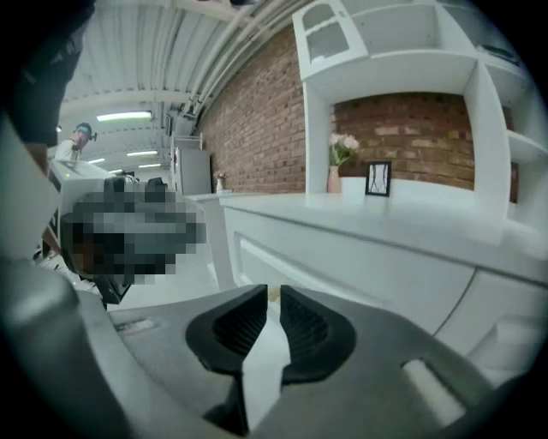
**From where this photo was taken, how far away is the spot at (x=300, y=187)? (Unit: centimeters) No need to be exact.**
96

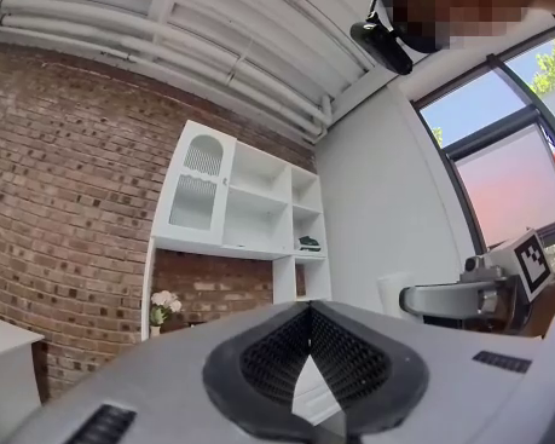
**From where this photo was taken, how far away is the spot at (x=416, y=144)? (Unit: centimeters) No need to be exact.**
105

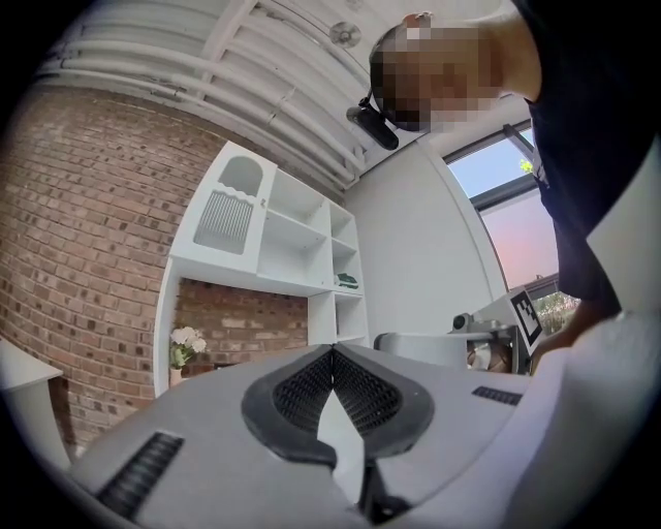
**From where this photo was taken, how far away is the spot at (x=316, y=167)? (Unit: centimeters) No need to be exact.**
153

